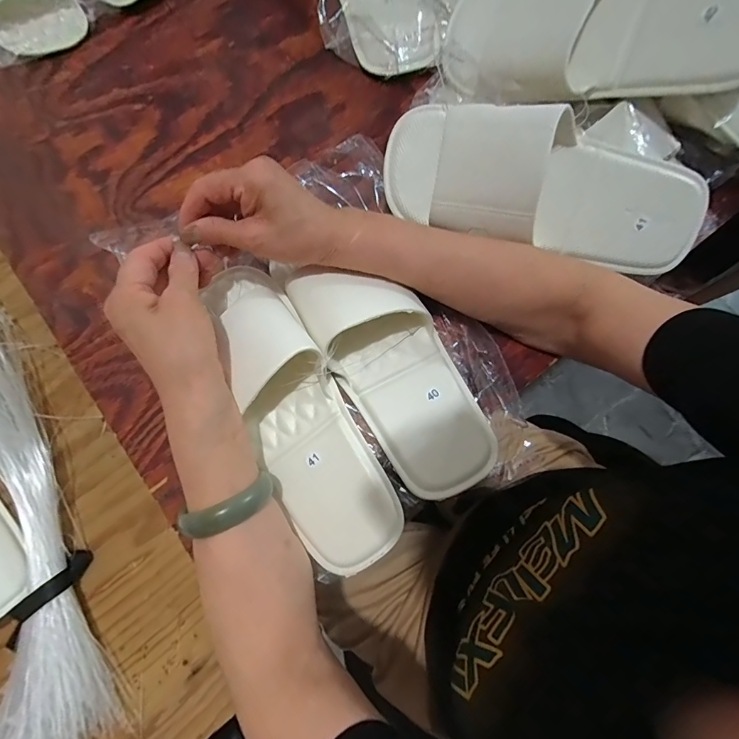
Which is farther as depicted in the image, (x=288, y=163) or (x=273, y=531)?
(x=288, y=163)

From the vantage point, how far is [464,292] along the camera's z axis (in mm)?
329

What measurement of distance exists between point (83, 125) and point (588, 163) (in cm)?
50.4

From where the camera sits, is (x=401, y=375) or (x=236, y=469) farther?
(x=401, y=375)

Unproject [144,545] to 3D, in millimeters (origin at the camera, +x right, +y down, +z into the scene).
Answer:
(-212, 166, 374)

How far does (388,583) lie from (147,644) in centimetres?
25.1

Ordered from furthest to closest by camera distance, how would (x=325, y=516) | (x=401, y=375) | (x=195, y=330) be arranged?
(x=401, y=375), (x=325, y=516), (x=195, y=330)

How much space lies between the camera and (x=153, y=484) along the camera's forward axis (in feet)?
1.10

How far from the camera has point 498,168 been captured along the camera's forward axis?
304 millimetres

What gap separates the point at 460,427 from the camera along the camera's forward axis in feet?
1.08

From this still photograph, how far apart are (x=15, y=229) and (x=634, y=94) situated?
0.60 m

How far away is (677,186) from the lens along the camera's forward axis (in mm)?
336

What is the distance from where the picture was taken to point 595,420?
100.1 centimetres

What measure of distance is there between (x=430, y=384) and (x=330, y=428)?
0.09 metres

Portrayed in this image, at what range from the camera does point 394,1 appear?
438mm

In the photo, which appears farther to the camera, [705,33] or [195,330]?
[705,33]

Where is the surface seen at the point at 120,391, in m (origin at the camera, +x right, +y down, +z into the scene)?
(-0.222, 0.020, 0.353)

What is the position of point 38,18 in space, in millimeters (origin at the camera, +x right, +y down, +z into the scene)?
(-362, -385, 434)

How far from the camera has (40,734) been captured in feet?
1.01

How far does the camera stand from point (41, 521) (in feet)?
1.17

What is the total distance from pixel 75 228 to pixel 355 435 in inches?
13.77

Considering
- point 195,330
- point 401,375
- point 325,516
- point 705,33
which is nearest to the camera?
point 195,330

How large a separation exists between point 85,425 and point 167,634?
8.35 inches
